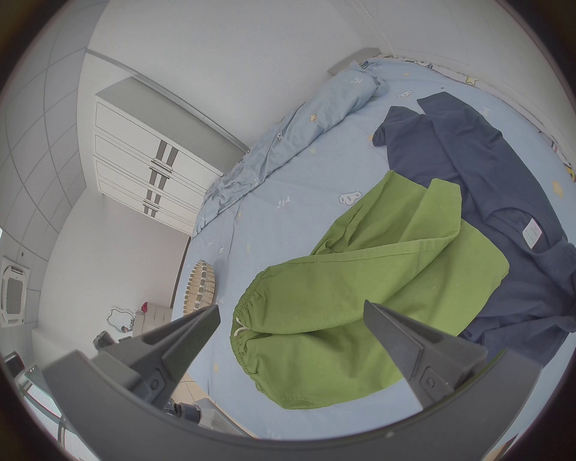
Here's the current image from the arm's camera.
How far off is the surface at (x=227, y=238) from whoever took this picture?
Close to 70.2 cm.
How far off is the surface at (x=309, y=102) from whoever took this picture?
Close to 55.7 cm.
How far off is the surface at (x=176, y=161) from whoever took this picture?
Close to 116.4 cm.
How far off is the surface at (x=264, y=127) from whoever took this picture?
Close to 141.2 cm.
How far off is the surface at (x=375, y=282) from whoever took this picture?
Close to 18.1 cm.
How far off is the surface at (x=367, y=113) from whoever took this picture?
Close to 39.0 cm.
